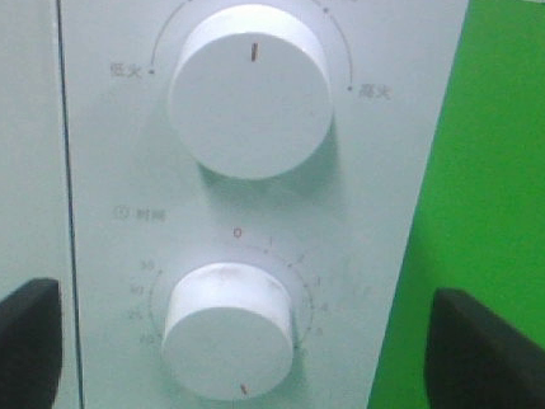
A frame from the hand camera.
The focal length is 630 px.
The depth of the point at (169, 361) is 7 inches.
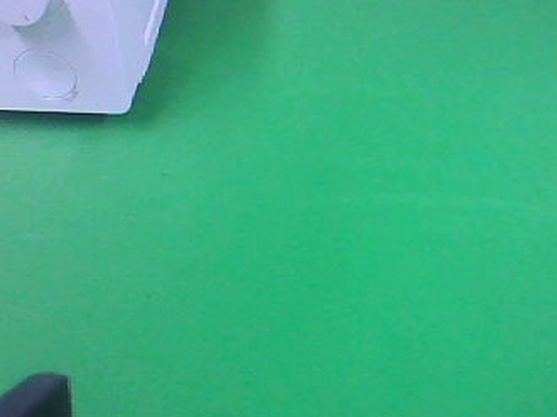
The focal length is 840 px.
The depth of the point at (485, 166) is 20 inches.
